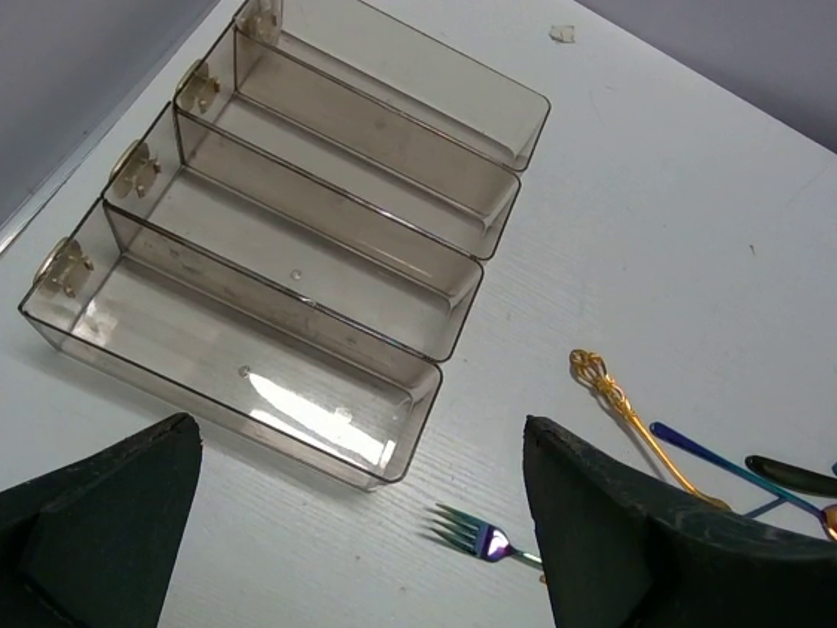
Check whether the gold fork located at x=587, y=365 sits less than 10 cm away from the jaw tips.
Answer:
no
